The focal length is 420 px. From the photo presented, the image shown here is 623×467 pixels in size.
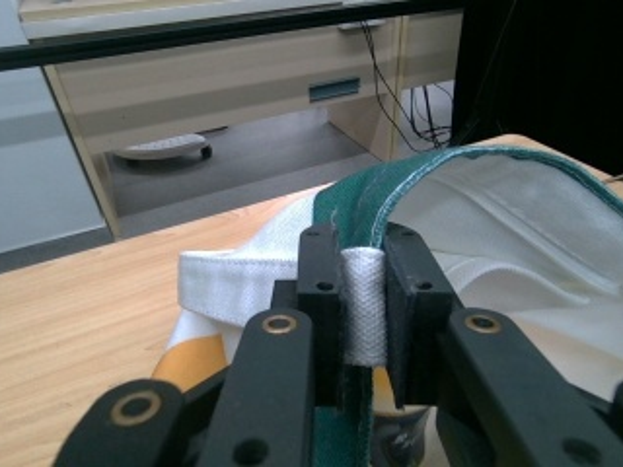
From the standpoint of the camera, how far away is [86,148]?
1349 mm

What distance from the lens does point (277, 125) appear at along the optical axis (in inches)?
90.01

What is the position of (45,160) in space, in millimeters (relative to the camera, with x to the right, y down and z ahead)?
(-810, -223, 1285)

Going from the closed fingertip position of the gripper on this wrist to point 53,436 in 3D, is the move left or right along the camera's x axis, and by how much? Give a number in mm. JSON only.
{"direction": "left", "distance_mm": 206}

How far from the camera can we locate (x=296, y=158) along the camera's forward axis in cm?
196.4

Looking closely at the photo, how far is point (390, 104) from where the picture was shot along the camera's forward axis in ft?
5.70

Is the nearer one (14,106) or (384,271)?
(384,271)

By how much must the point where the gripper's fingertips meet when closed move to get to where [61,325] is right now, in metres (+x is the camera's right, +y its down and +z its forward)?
(-0.253, 0.082, 0.295)

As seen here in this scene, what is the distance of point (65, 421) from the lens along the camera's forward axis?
0.33 meters

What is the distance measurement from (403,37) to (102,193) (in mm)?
1229

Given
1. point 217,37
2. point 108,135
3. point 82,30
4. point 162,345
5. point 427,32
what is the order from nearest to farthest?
point 162,345 < point 217,37 < point 82,30 < point 108,135 < point 427,32

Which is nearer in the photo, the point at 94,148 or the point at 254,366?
the point at 254,366

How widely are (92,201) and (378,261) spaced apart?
4.980ft

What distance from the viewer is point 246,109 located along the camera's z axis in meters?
1.51

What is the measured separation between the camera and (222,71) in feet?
4.58

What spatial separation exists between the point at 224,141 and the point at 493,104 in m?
1.27

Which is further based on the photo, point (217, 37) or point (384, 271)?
point (217, 37)

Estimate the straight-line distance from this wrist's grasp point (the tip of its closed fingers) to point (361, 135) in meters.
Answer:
1.99

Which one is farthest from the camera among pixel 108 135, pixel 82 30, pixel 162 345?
pixel 108 135

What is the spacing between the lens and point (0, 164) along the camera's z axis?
123.9cm

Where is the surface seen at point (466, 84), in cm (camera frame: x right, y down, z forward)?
(54.6, -52.6, 148.2)

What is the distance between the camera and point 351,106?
79.22 inches

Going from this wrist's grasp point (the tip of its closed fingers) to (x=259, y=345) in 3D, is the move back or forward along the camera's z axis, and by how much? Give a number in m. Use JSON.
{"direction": "back", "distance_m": 0.048}

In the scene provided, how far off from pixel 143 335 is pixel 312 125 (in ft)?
6.57

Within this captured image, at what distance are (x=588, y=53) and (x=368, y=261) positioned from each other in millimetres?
1629

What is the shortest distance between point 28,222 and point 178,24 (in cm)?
81.4

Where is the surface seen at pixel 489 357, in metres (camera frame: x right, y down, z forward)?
(0.026, 0.018, 0.062)
